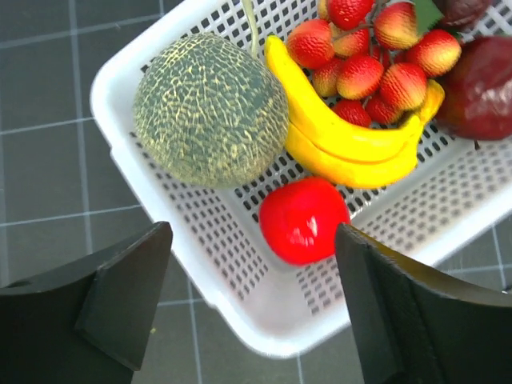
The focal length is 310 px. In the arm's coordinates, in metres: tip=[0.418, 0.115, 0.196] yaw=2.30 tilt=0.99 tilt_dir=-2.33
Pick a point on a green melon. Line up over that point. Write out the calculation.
Green melon: pixel (210, 107)
Where the gripper would land: (269, 228)
Offset right in the picture ≈ -0.032 m
Offset up in the picture ≈ 0.075 m
Picture right, in the arm's axes = (cos(yaw), sin(yaw)) = (cos(2.30), sin(2.30)) = (-0.666, 0.746)
Picture up, in the arm's axes = (-sin(yaw), cos(yaw)) = (-0.746, -0.666)
Move = offset right × picture right + offset up × picture up = -0.032 × (-0.666, 0.746) + 0.075 × (-0.746, -0.666) = (-0.035, -0.074) m
Target = tip + move = (0.418, 0.115) + (-0.035, -0.074) = (0.383, 0.041) m
Length of the move = √((-0.035)² + (-0.074)²) = 0.082 m
Lined up already (within 0.02 m)? 0.082 ≥ 0.02, so no
